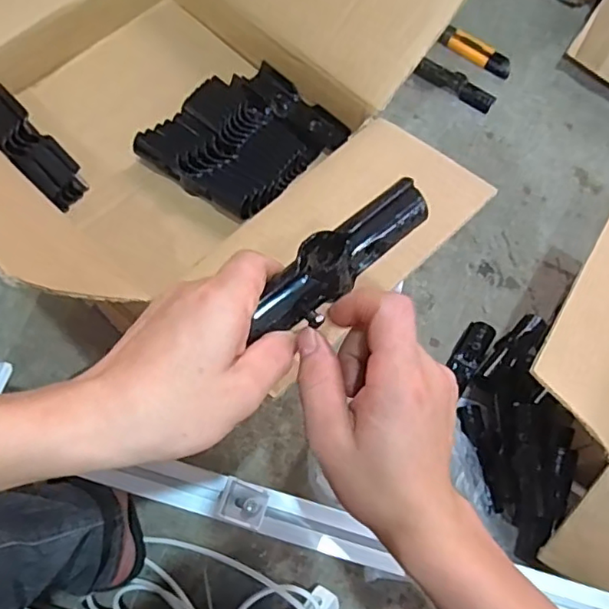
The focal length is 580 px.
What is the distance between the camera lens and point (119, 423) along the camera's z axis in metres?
0.238

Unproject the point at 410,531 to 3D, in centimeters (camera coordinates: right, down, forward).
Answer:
(5.2, 11.2, 27.5)

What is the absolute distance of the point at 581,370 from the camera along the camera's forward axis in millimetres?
561

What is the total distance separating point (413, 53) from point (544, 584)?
53.8cm

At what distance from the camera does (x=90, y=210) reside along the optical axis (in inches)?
22.17

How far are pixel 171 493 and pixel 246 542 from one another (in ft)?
0.587

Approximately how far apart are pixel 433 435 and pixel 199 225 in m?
0.377

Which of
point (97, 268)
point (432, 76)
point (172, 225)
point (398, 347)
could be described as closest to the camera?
point (398, 347)

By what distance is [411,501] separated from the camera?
27.5cm

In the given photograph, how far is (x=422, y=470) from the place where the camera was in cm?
27.9

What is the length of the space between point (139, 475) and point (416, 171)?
1.191 feet

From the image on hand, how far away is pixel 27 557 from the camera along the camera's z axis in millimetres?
416

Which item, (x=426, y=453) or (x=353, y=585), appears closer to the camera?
(x=426, y=453)

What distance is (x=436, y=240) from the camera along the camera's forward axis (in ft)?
1.533

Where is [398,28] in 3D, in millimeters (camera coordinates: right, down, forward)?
(87, -252, 559)

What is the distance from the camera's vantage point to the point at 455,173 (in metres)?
0.507

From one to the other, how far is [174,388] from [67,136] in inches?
17.14

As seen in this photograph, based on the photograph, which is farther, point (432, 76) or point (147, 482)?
point (432, 76)

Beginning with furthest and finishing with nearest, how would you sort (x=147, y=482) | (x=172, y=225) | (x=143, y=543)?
1. (x=143, y=543)
2. (x=172, y=225)
3. (x=147, y=482)

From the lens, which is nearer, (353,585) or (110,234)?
(110,234)

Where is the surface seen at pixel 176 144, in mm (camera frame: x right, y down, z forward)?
(-123, -152, 576)

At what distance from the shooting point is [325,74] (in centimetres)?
59.8

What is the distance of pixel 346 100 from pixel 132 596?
0.577 metres
